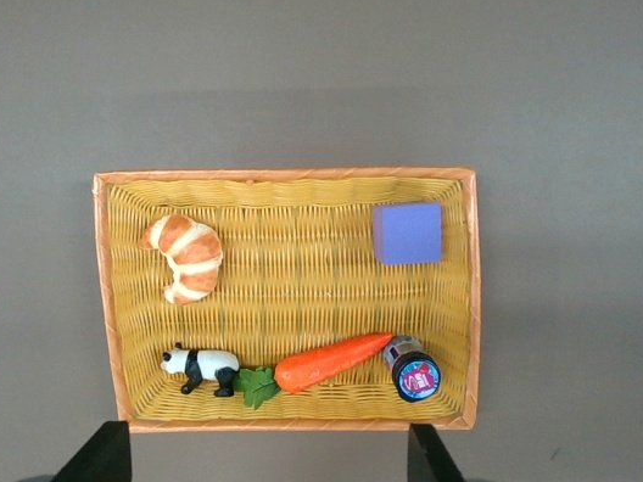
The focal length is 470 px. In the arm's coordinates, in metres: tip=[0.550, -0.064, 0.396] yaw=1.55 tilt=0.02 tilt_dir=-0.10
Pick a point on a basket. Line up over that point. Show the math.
Basket: pixel (303, 285)
Going straight down, the gripper lands at: (290, 291)
Offset right in the image ≈ 0.016 m
Offset up in the image ≈ 0.006 m
Image right, in the arm's axes = (cos(yaw), sin(yaw)) = (cos(1.55), sin(1.55)) = (0.021, 1.000)
Image up, in the arm's axes = (-sin(yaw), cos(yaw)) = (-1.000, 0.021)
Move = offset right · image right + offset up · image up = 0.016 · (0.021, 1.000) + 0.006 · (-1.000, 0.021) = (-0.006, 0.016) m
Goal = tip + move = (0.550, -0.064) + (-0.006, 0.016) = (0.544, -0.048) m
Length of the move = √((-0.006)² + 0.016²) = 0.017 m
Lined up before the move (within 0.02 m)? 0.017 < 0.02, so yes
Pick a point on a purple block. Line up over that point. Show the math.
Purple block: pixel (407, 230)
Going straight down, the gripper lands at: (290, 291)
Offset right in the image ≈ 0.124 m
Offset up in the image ≈ 0.070 m
Image right, in the arm's axes = (cos(yaw), sin(yaw)) = (cos(1.55), sin(1.55)) = (0.021, 1.000)
Image up, in the arm's axes = (-sin(yaw), cos(yaw)) = (-1.000, 0.021)
Move = offset right · image right + offset up · image up = 0.124 · (0.021, 1.000) + 0.070 · (-1.000, 0.021) = (-0.067, 0.125) m
Goal = tip + move = (0.550, -0.064) + (-0.067, 0.125) = (0.483, 0.061) m
Length of the move = √((-0.067)² + 0.125²) = 0.142 m
Lined up before the move (within 0.02 m)? 0.142 ≥ 0.02, so no
